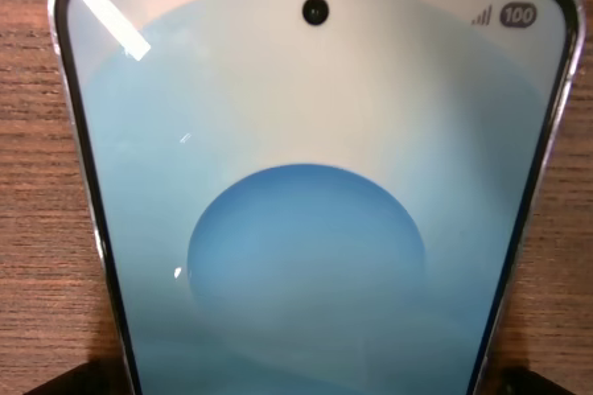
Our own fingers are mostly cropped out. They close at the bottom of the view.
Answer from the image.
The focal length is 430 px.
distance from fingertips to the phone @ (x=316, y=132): 58 mm
